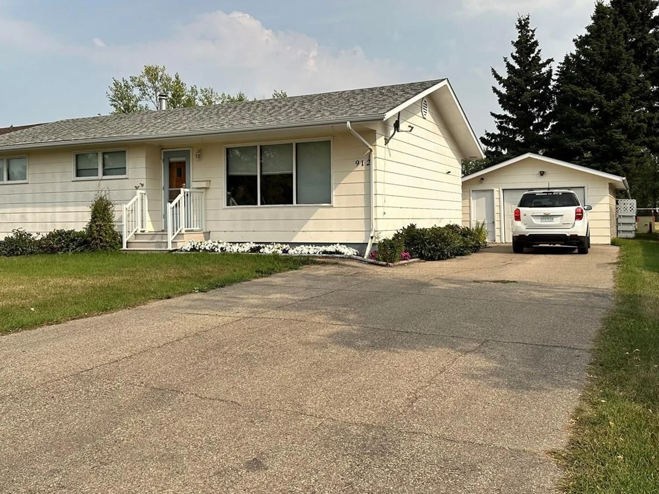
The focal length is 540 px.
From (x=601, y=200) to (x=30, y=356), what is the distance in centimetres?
1964

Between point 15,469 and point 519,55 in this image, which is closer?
point 15,469

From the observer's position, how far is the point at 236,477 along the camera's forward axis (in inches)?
106

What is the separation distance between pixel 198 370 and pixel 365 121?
824cm

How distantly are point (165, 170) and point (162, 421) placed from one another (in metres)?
12.3

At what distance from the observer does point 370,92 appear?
14.8 meters

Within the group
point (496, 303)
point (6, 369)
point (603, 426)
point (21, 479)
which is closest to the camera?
point (21, 479)

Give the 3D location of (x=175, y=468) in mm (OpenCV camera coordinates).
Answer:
(-784, 1116, 2770)

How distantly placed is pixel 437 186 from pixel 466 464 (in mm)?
15052

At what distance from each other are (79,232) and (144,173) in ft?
8.18

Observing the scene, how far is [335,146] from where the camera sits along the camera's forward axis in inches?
502

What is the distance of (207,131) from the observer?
12.9 m

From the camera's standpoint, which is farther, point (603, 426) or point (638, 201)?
point (638, 201)

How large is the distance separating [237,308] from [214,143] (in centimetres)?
803

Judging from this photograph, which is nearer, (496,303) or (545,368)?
(545,368)

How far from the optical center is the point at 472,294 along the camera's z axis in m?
8.04

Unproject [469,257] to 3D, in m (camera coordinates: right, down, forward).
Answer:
(3.73, 0.26, 14.66)

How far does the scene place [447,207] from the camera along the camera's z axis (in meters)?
18.4

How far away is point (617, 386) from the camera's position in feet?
13.2

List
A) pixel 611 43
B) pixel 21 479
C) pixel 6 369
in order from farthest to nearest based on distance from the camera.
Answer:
pixel 611 43 > pixel 6 369 > pixel 21 479

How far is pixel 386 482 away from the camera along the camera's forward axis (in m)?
2.67

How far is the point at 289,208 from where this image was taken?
13.2m

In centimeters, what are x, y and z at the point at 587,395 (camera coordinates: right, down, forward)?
(178, 102, 389)
